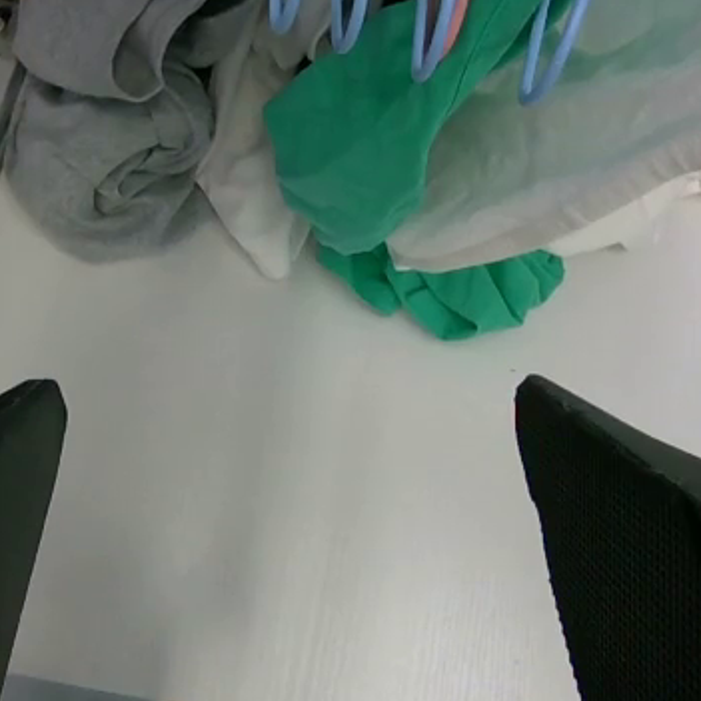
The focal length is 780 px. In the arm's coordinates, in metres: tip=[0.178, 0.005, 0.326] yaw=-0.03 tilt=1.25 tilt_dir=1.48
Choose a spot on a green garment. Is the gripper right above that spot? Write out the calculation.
Green garment: pixel (408, 136)
Spot straight below the gripper: (189, 529)
Gap right in the picture ≈ 0.059 m
Gap up in the picture ≈ 0.118 m
Picture right, in the arm's axes = (cos(yaw), sin(yaw)) = (cos(-0.03), sin(-0.03)) = (1.000, -0.030)
Picture up, in the arm's axes = (-sin(yaw), cos(yaw)) = (0.030, 1.000)
Move = gap right × picture right + gap up × picture up = 0.059 × (1.000, -0.030) + 0.118 × (0.030, 1.000) = (0.063, 0.116) m
New position = tip + move = (0.178, 0.005) + (0.063, 0.116) = (0.241, 0.121) m
Distance to move = √(0.063² + 0.116²) = 0.132 m
Lined up (within 0.02 m)? 0.132 ≥ 0.02, so no
